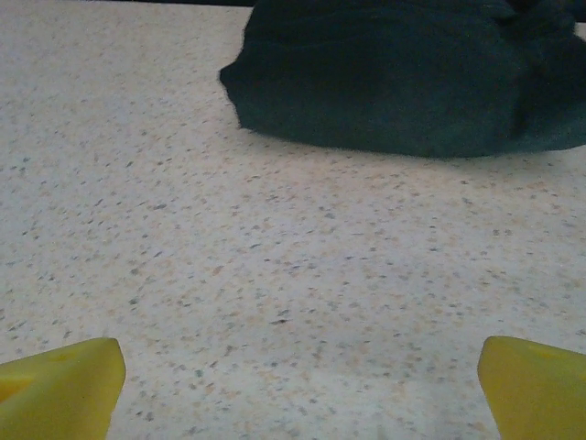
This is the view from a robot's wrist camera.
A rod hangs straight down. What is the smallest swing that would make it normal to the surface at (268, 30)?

14 deg

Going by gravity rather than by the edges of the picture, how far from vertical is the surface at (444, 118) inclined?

33 deg

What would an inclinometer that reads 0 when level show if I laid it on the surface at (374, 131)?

84 deg

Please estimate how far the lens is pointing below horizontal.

52 deg

